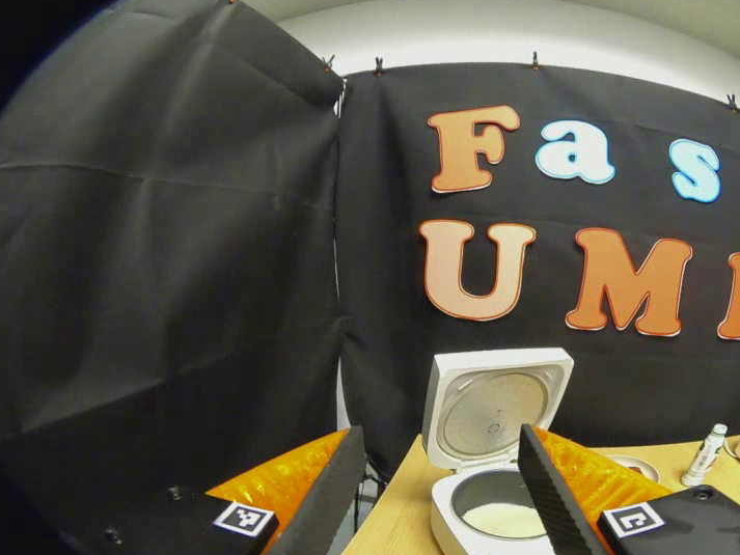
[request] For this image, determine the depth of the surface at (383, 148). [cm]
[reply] 103.1 centimeters
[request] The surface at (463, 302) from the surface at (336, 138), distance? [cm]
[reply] 76.4 centimeters
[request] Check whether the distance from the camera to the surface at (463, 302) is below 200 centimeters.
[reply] yes
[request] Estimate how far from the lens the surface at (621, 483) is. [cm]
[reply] 6.5 centimeters
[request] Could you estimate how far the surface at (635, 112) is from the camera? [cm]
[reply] 65.4 centimeters
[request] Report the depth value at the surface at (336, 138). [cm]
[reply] 107.1 centimeters
